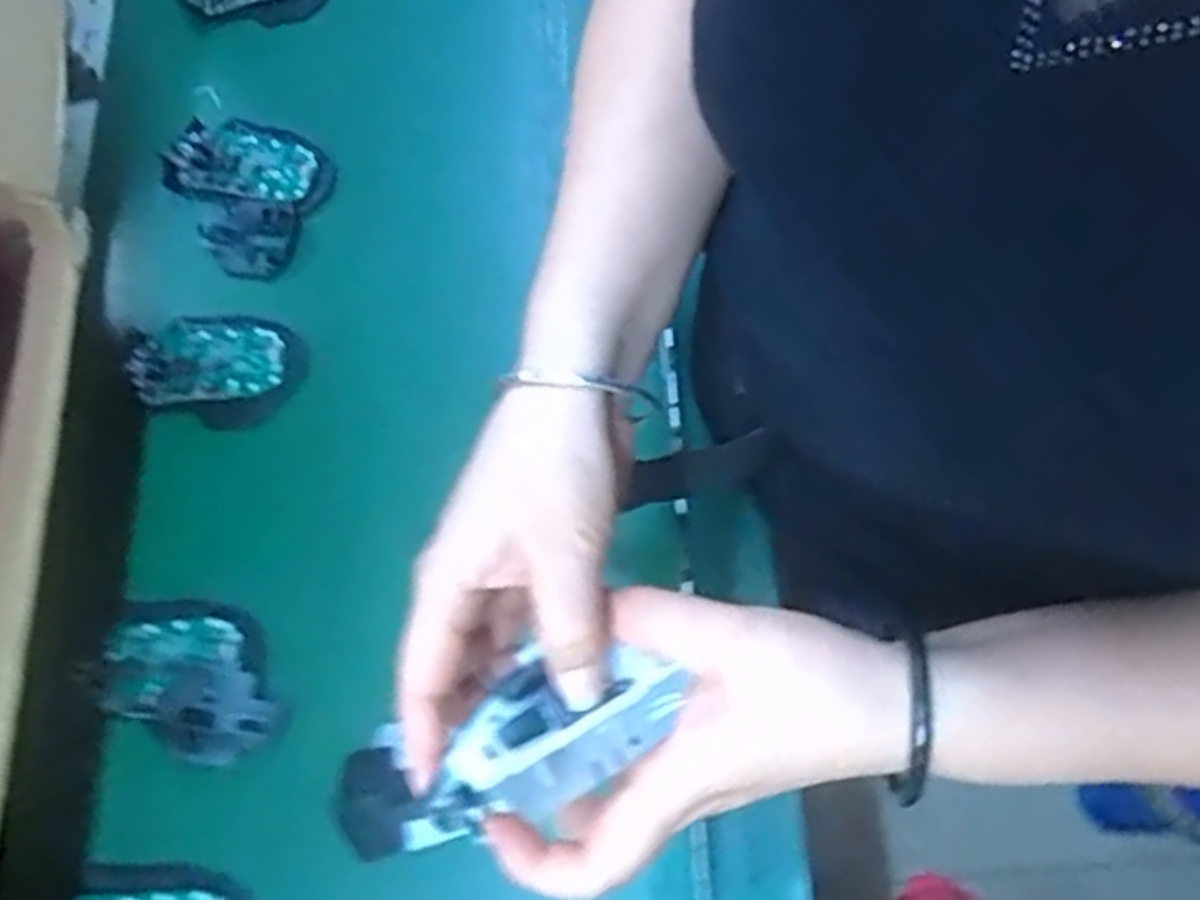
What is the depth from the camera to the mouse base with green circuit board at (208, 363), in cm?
61.6
